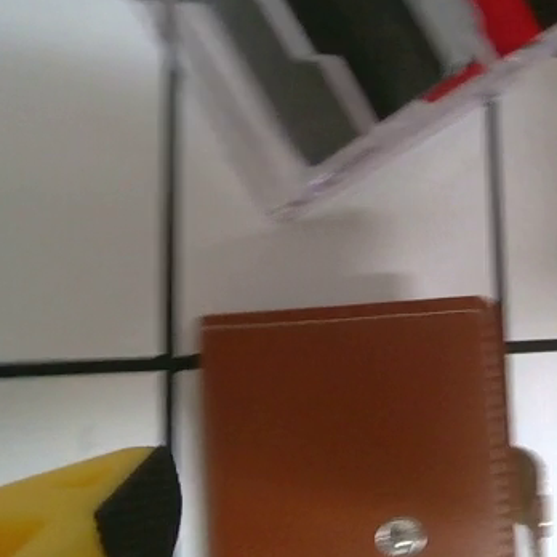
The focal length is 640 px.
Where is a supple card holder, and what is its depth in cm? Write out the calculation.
Pixel: (359, 439)
Opposite edges: (207, 476), (510, 461)
Size in the image = √((510 − 207)² + (476 − 461)²) = 303 px
Physical size ≈ 6.9 cm
Depth = focal length × physical size ÷ size in the image = 640 × 6.9 ÷ 303 = 14.6 cm
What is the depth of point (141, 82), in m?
0.17
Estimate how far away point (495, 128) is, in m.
0.21
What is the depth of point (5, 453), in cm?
14.8
